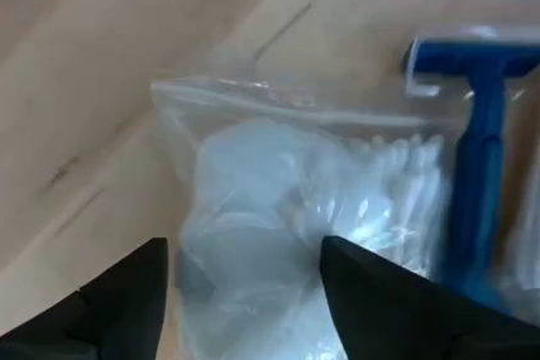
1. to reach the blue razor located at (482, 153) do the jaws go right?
yep
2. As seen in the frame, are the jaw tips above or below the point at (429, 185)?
In the frame, the jaw tips are below the point at (429, 185).
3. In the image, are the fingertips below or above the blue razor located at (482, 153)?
In the image, the fingertips are below the blue razor located at (482, 153).
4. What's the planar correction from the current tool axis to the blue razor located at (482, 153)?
Shift 69 mm right and 23 mm up.
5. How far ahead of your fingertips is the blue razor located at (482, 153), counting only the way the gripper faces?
22 mm or so.
